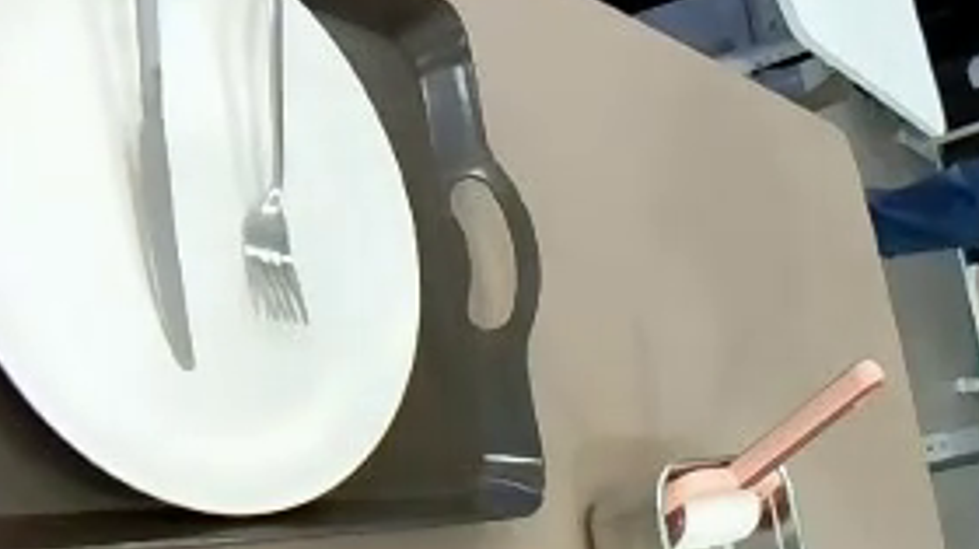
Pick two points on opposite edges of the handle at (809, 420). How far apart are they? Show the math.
Actual size ≈ 11.0 cm
Opposite edges: (735, 481), (879, 364)
Size in pixels = √((879 - 735)² + (481 - 364)²) = 186 px
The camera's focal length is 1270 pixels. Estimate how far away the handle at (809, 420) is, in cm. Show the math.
Depth = focal length × actual size / size in pixels = 1270 × 11.0 / 186 = 75.1 cm
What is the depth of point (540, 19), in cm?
81.6
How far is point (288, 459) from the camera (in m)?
0.50
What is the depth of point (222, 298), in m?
0.50
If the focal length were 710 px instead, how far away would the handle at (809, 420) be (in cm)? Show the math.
Depth = focal length × actual size / size in pixels = 710 × 11.0 / 186 = 42.0 cm
